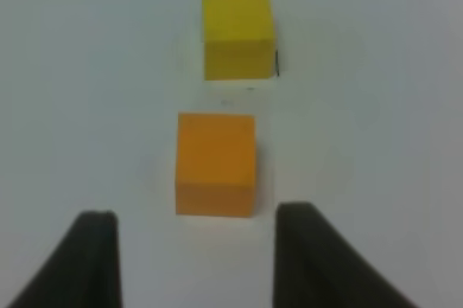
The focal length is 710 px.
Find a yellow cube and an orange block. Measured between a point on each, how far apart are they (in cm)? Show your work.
Yellow cube: at (239, 26), depth ≈ 41.1 cm
Orange block: at (215, 183), depth ≈ 35.5 cm
Difference in the image plane ≈ 8.3 cm
Depth difference = 41.1 - 35.5 = 5.6 cm
Straight-line distance = √(difference in the image plane² + depth difference²) = √(8.3² + 5.6²) = 10.0 cm
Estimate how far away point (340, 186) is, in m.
0.391
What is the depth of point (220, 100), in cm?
42.6
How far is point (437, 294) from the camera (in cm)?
35.3
